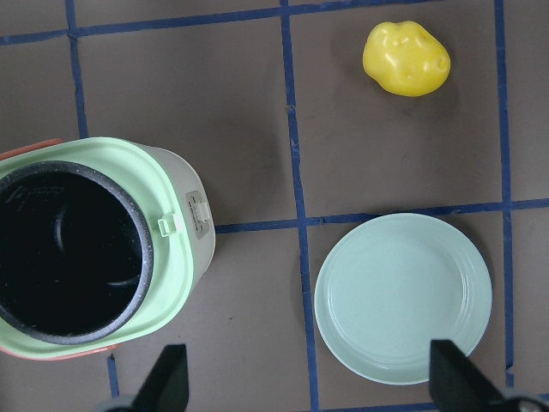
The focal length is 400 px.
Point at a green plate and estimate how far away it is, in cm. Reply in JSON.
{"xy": [403, 283], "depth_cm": 46.5}
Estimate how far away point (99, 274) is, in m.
0.410
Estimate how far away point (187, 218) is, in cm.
31.7
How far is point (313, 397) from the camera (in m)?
0.489
